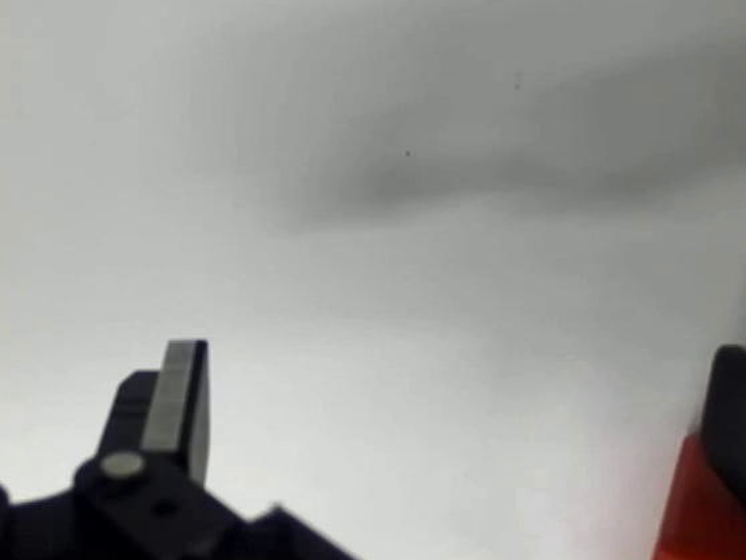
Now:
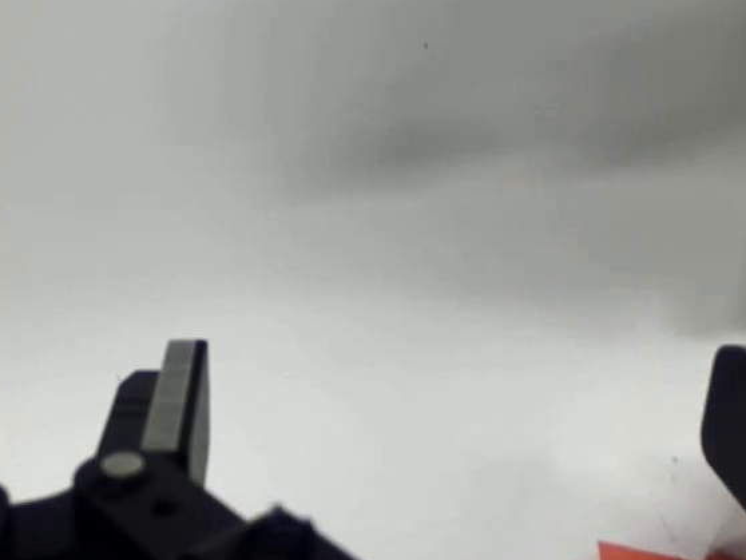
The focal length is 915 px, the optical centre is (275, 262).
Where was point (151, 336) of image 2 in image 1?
hidden
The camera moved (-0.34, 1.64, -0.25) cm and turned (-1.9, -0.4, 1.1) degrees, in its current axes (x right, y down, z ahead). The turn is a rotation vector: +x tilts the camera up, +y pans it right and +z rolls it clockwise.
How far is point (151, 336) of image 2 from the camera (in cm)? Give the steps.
In image 1: hidden, so can't triangulate
Estimated depth ~ 25.1 cm
